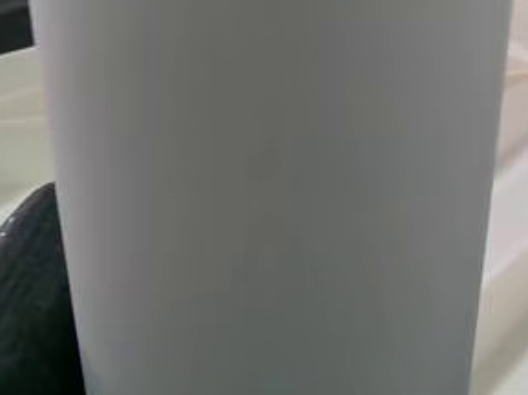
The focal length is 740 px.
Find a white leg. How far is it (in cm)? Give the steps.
Pixel: (304, 331)
Endpoints: (50, 107), (497, 107)
Size in pixels = 497 - 50 = 447 px
Actual size: about 3.7 cm
Depth = focal length * actual size / size in pixels = 740 * 3.7 / 447 = 6.1 cm
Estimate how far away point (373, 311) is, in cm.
6.1
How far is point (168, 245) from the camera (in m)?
0.057
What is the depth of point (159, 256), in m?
0.057
